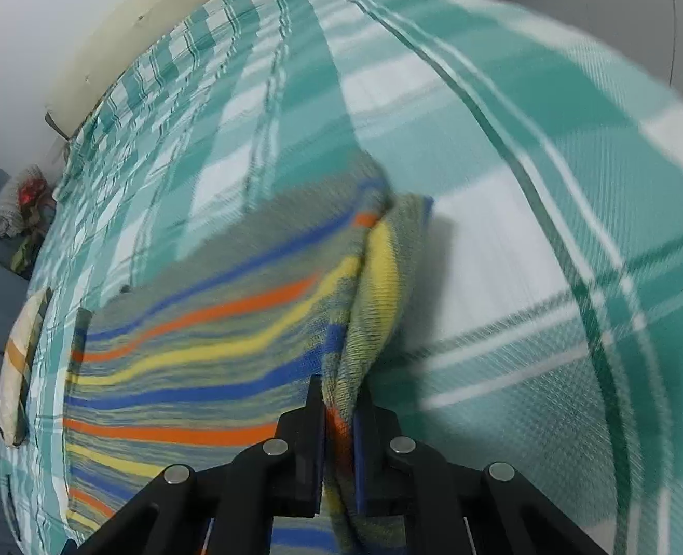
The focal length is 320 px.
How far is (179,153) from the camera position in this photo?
0.343 m

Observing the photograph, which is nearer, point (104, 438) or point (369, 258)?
point (369, 258)

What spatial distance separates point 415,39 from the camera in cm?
21.7

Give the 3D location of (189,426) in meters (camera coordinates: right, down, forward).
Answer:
(-0.082, 0.079, 0.144)

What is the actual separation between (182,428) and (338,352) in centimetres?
11.1

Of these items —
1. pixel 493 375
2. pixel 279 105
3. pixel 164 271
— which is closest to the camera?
pixel 493 375

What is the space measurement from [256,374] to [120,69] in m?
1.478

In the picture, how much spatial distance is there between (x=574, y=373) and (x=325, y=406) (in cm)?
8.3

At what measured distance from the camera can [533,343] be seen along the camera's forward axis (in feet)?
0.310

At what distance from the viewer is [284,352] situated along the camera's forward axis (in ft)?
0.439

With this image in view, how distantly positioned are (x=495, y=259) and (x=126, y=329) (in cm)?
25.5

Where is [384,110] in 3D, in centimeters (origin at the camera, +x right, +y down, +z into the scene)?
(2.9, -11.2, 19.1)

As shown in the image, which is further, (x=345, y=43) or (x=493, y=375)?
(x=345, y=43)

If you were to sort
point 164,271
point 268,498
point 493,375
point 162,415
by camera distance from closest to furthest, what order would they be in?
point 268,498 < point 493,375 < point 162,415 < point 164,271

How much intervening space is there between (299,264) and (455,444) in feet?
0.341

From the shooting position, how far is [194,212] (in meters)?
0.242

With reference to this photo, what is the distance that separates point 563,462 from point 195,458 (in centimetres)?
16.6

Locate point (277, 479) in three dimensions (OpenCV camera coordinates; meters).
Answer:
(-0.015, 0.048, 0.064)

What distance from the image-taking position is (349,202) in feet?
0.502

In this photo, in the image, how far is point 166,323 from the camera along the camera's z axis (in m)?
0.186

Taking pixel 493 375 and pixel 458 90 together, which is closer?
pixel 493 375

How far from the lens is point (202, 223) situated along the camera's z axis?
227 mm

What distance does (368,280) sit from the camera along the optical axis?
11.5 centimetres
